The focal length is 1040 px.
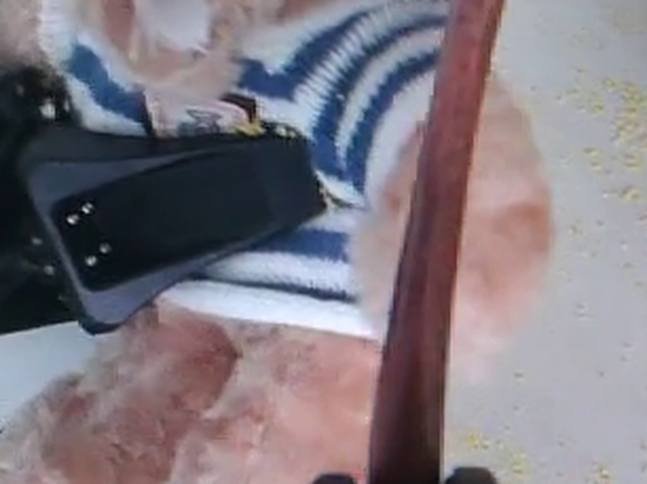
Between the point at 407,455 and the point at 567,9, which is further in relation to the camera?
the point at 567,9

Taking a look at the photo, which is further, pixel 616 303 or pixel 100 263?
pixel 616 303

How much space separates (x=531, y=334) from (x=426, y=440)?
0.25 m

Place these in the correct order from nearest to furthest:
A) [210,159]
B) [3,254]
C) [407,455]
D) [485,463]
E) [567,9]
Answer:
[407,455], [210,159], [3,254], [567,9], [485,463]

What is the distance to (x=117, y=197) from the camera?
0.26 m

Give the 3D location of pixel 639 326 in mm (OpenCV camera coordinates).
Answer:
(94, 25, 304)

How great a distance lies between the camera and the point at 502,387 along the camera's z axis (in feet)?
1.21

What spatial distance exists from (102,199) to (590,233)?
151mm

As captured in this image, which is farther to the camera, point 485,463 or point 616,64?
point 485,463

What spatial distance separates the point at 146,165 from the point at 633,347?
15.4 cm

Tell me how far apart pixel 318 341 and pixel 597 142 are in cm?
12.1

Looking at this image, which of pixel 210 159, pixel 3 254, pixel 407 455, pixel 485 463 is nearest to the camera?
pixel 407 455

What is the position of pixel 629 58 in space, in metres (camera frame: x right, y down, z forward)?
(0.090, -0.054, 0.304)

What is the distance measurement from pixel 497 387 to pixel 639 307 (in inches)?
3.20

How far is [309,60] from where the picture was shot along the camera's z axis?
23.2 cm

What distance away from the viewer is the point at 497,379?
1.218 feet

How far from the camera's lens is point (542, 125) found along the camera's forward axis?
1.124 ft

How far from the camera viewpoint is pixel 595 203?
320mm

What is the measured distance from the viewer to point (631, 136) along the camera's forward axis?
30.5cm

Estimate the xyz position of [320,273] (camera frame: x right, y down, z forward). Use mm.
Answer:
(-1, 7, 244)

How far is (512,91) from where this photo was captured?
35.6cm

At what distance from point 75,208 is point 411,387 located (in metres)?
0.17

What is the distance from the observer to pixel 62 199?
26.4cm
